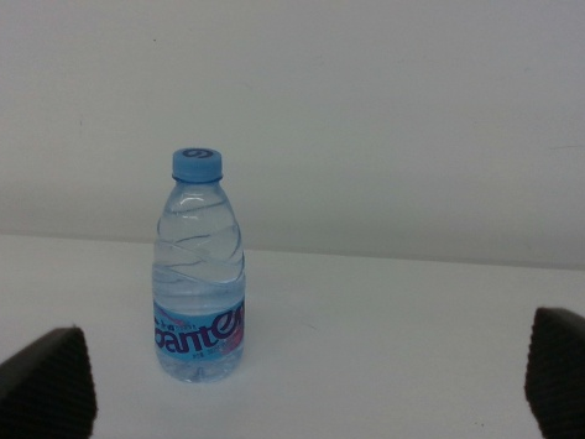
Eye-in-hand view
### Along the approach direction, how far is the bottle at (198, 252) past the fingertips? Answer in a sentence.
The forward offset of the bottle at (198, 252) from the gripper's fingertips along the approach axis is 23.2 cm.

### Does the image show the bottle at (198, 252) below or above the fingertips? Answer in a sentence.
In the image, the bottle at (198, 252) is above the fingertips.

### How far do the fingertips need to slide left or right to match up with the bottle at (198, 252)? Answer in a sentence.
The left/right gap between the gripper fingers and the bottle at (198, 252) measures 6.7 cm to the left.

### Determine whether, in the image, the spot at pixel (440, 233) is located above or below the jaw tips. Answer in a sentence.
In the image, the spot at pixel (440, 233) is above the jaw tips.

